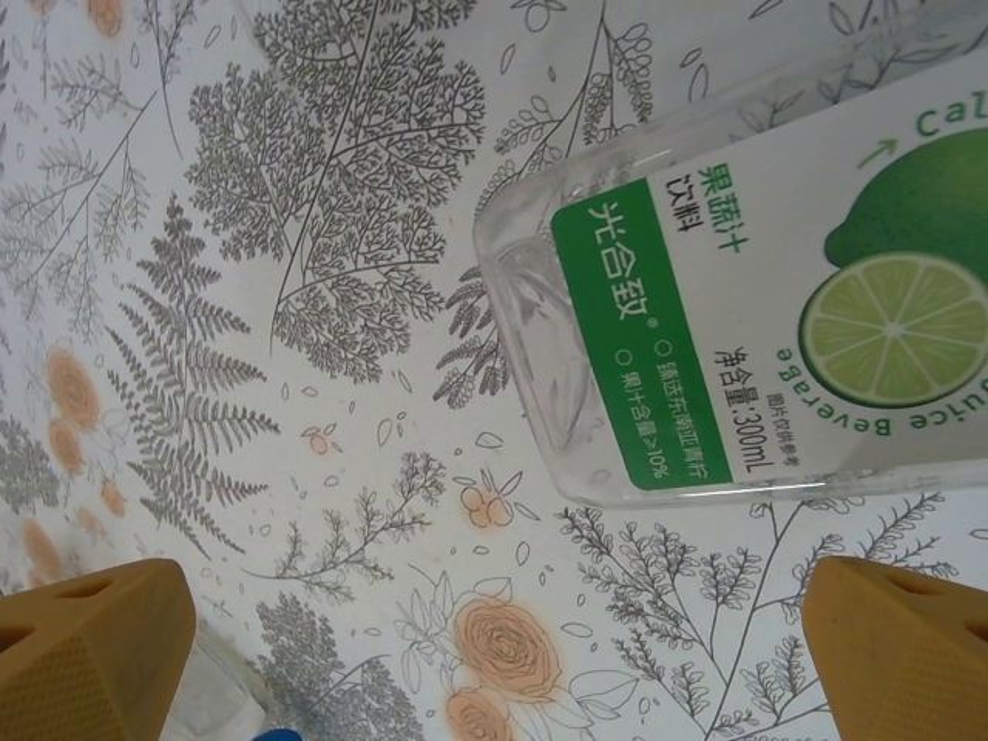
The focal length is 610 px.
1. Estimate the camera's range to the lime label located at (743, 292). No need to be exact.
9 centimetres.
2. I need to center on the lime label located at (743, 292). Shift left or right?
Should be right.
